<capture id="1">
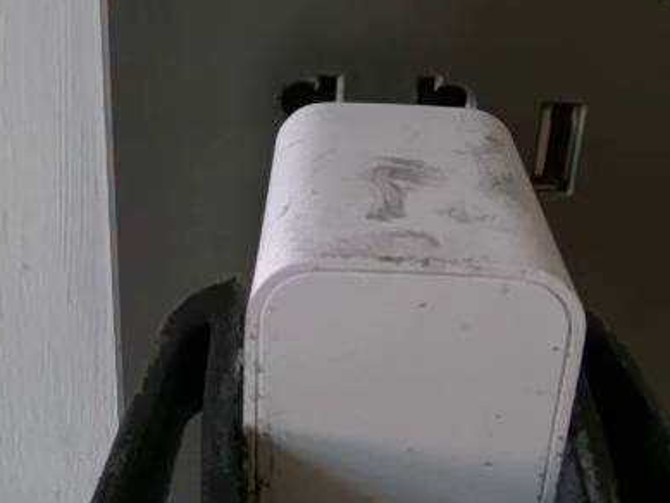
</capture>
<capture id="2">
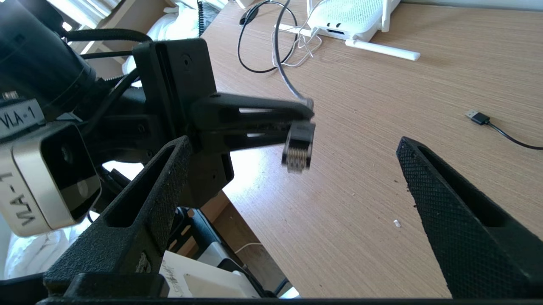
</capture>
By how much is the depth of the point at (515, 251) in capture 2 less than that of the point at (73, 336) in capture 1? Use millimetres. 105
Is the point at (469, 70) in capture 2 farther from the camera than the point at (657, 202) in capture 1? yes
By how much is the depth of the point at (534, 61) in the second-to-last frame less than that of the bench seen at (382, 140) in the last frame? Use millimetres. 304
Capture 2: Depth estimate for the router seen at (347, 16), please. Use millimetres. 590
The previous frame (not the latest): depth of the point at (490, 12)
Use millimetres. 147
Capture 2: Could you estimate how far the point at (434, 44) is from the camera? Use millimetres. 473
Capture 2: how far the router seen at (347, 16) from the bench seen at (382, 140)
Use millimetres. 309
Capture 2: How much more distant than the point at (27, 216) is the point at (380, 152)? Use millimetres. 335
